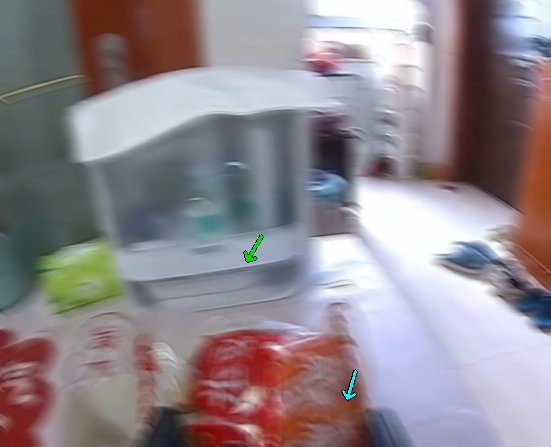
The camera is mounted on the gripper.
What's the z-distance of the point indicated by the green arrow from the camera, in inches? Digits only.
20.4
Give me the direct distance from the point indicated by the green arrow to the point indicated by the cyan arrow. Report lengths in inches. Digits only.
16.4
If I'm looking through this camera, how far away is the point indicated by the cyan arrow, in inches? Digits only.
4.1
